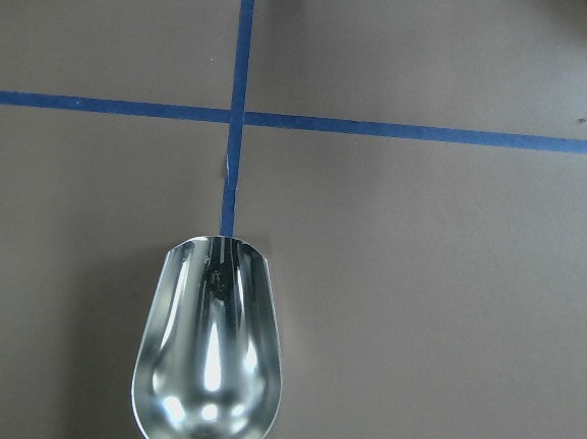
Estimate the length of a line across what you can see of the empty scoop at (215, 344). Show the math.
Real span ≈ 9.3 cm
Edges: (140, 344), (279, 344)
Span in pixels = 279 - 140 = 139 px
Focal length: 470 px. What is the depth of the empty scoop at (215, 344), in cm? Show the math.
Distance from the camera = focal length · real span / span in pixels = 470 · 9.3 / 139 = 31.4 cm
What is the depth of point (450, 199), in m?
0.352
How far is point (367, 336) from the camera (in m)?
0.350
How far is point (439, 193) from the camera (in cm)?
35.2
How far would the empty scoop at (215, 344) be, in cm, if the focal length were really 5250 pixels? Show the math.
Distance from the camera = focal length · real span / span in pixels = 5250 · 9.3 / 139 = 351.3 cm
